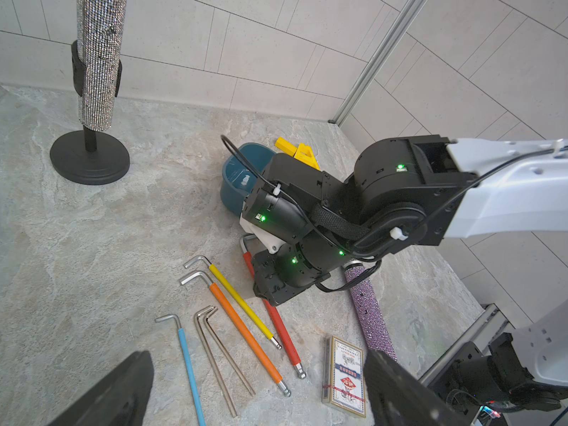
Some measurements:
Aiming the tool tip at the box @ x=344, y=357 without moving forward requires 126 mm right and 248 mm down.
To be level with the box @ x=344, y=357, the gripper must still advance 173 mm.
